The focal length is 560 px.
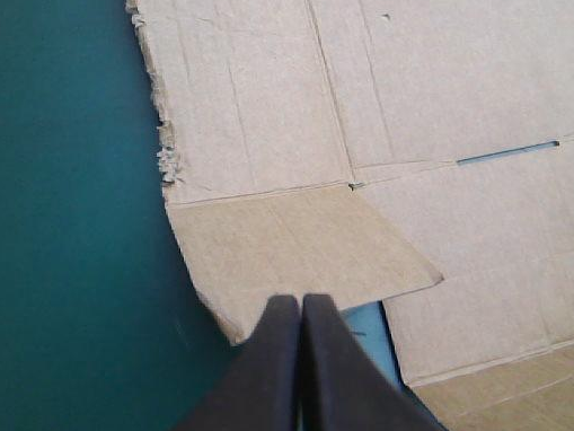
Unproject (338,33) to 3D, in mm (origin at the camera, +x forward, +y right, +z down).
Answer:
(300, 28, -100)

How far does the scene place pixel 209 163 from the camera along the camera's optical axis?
0.928ft

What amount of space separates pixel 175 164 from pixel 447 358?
0.17 m

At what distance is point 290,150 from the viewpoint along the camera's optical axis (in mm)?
287

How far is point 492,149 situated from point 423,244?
65mm

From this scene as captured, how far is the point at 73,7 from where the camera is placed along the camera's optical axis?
0.958ft

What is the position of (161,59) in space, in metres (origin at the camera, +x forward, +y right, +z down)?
(0.290, -0.065, -0.082)

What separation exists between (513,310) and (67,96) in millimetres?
250

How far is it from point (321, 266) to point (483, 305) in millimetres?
102

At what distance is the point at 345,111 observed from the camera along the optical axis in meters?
0.29

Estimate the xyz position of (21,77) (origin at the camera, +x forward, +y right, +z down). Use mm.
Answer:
(284, -134, -70)

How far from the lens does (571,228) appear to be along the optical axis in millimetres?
292

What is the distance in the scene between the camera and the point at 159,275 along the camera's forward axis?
0.27m

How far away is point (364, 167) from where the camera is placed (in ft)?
0.95

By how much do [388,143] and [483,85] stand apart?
0.210 ft

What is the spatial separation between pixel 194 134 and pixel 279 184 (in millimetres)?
50

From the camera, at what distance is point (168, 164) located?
28.0cm

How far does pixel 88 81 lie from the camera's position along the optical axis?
286 mm
